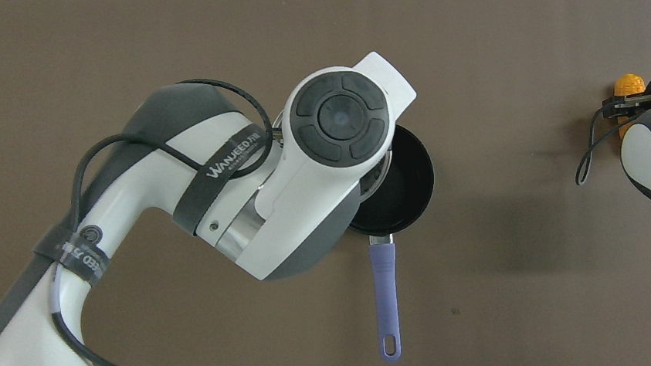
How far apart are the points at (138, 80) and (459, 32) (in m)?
0.554
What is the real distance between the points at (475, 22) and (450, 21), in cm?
4.3
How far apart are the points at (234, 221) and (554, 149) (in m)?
0.656
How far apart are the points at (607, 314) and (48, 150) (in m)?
0.957
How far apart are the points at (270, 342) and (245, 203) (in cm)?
53.1
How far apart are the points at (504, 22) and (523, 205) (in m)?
0.320
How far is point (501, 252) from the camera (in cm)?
86.1
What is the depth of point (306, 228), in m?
0.381
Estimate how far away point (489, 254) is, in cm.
86.1
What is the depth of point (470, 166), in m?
0.885
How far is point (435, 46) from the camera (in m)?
0.914
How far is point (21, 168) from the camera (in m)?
0.865
